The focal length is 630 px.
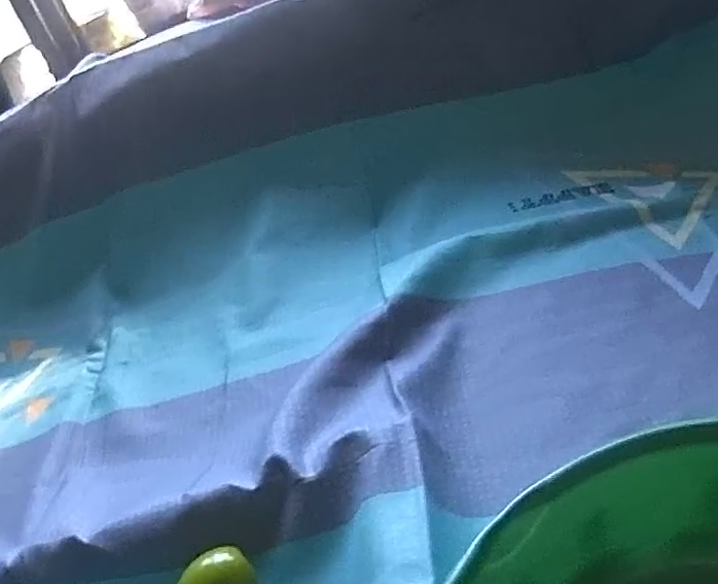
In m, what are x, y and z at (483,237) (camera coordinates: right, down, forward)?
(0.087, -0.040, 0.440)

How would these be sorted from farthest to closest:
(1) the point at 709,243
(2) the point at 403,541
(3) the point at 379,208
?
(3) the point at 379,208, (1) the point at 709,243, (2) the point at 403,541

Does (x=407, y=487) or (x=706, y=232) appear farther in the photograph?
(x=706, y=232)

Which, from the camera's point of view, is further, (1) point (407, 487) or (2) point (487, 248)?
(2) point (487, 248)

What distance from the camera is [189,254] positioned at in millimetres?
539

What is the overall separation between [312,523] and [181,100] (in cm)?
43.9

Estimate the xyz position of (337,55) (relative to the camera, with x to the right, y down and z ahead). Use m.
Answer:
(-0.013, -0.222, 0.565)

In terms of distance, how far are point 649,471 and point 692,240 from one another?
264 mm

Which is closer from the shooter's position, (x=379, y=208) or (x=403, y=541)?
(x=403, y=541)

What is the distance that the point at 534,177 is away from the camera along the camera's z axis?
1.702ft

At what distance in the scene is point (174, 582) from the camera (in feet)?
0.940

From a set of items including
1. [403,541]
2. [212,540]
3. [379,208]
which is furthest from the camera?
[379,208]

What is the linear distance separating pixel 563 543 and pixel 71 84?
0.603 meters

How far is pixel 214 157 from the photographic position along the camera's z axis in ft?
1.870

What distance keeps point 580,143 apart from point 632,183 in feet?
0.219

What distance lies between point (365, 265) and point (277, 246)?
82mm

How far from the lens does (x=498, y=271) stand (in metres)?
0.424

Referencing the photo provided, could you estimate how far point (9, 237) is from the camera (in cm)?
57.8

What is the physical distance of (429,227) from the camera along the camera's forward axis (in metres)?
0.500

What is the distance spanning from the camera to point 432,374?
1.168ft

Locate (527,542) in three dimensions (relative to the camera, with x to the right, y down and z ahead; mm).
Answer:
(58, 80, 195)

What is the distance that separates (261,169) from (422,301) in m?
0.232

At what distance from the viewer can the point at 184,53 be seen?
578mm
